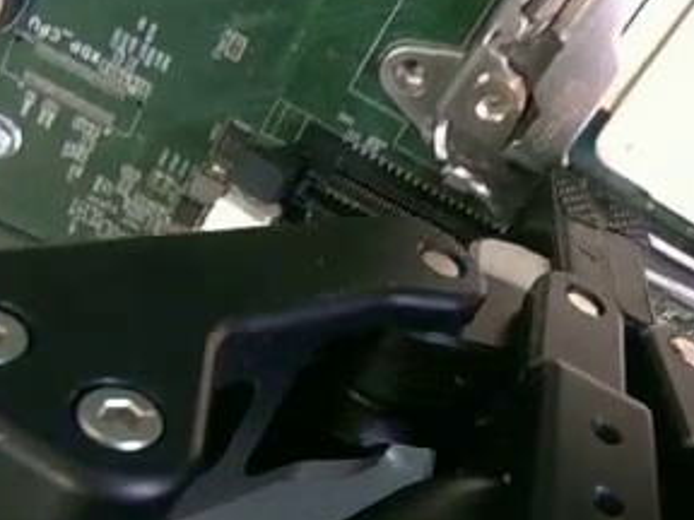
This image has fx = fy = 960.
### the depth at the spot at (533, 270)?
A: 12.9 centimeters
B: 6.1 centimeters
A

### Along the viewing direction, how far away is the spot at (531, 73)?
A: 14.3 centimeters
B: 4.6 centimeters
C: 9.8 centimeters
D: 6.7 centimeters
A

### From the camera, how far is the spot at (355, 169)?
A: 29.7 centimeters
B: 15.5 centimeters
B

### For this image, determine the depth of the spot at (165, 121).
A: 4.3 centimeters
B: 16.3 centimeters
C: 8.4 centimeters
B

